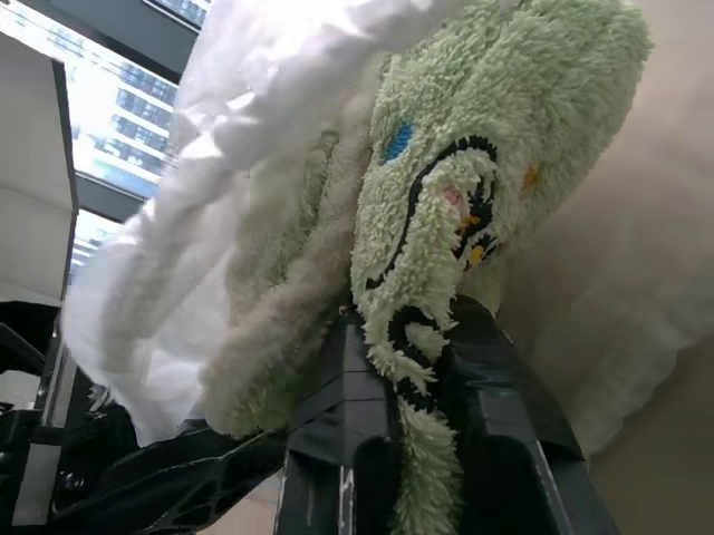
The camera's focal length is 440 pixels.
Give the depth of the towel located at [470, 168] relative to the camera. In mm, please. Reply in plain English.
=> Maybe 65 mm.
What depth does the camera see the spot at [558, 117] at in mm? Reply in plain English.
=> Roughly 70 mm.
I need to know which is nearer the camera, the spot at [440, 185] or the spot at [288, 264]. Reply in plain English.
=> The spot at [440, 185] is nearer the lens.
Can you tell how far the spot at [549, 178] is from the camera in mm? Reply in plain English.
=> The camera is 73 mm from the spot at [549, 178].
depth of the spot at [387, 101]
In mm, please. Reply in plain English.
=> Approximately 74 mm.
Judging from the image, how far is the spot at [558, 117] from the towel located at [470, 168] in mm? Reply in plain English.
=> Just about 19 mm.
